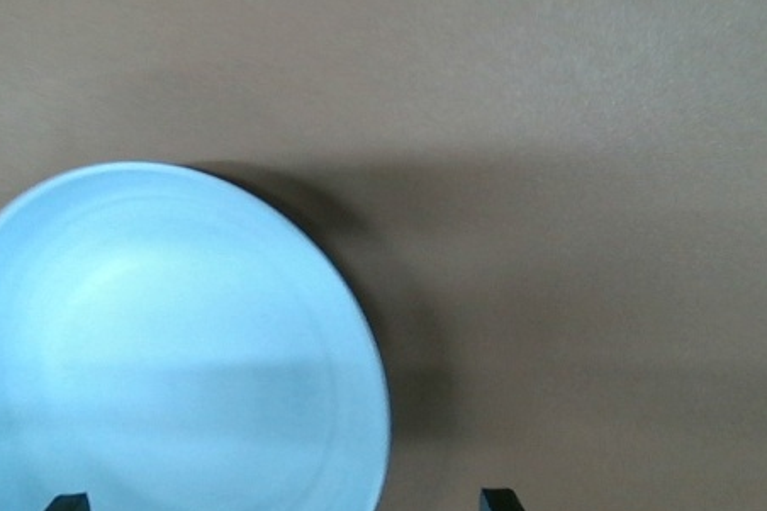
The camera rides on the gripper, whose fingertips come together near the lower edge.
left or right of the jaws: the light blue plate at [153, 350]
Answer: Left
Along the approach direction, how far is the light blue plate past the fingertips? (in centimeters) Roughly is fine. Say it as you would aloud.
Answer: Thirteen centimetres
